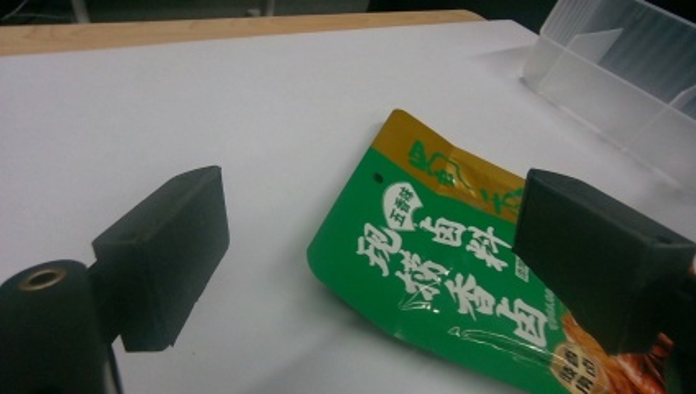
> Which sits further from the lens, the point at (560, 294) or the packet located at (427, 271)?
The packet located at (427, 271), I'd say.
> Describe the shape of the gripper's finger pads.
They are chunky and block-like, with flat faces and angled edges.
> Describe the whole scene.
A green food packet with a gold-brown top band lies on a white surface, between and partly behind the two dark fingers of a gripper. A translucent plastic container sits in the upper right corner, and a strip of light wood-coloured edging runs along the back.
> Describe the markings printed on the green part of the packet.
It has large white Chinese characters, along with a small white fan-shaped label bearing green characters.
